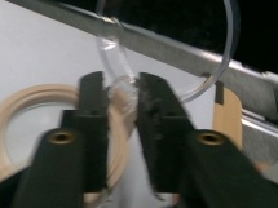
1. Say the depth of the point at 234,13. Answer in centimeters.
Around 12.4 centimeters.
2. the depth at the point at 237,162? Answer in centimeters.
It's 7.0 centimeters away.
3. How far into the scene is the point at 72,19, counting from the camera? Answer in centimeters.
The depth is 139.2 centimeters.
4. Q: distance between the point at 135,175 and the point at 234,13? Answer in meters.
My estimate is 0.176 meters.
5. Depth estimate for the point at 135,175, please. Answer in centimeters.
About 25.9 centimeters.
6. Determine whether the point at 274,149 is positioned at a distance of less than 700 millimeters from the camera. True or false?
false
